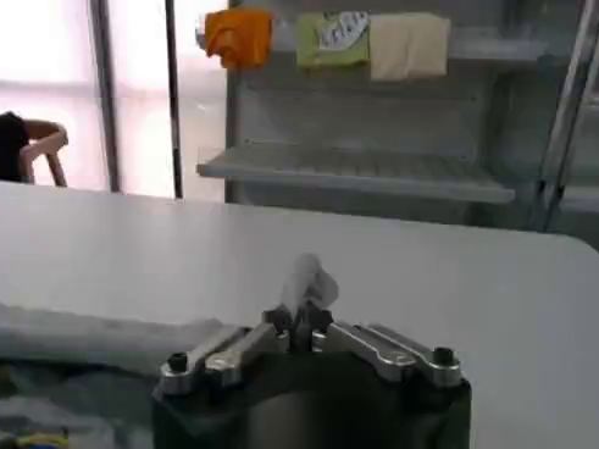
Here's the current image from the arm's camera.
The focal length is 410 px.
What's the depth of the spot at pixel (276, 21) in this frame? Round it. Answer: The spot at pixel (276, 21) is at a depth of 112 centimeters.
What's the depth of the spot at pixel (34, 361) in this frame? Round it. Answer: The spot at pixel (34, 361) is at a depth of 27 centimeters.
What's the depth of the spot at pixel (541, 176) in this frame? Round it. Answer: The spot at pixel (541, 176) is at a depth of 99 centimeters.
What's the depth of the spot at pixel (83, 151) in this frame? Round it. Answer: The spot at pixel (83, 151) is at a depth of 201 centimeters.
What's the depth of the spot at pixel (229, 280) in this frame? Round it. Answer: The spot at pixel (229, 280) is at a depth of 42 centimeters.
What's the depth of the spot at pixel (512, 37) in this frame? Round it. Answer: The spot at pixel (512, 37) is at a depth of 127 centimeters.
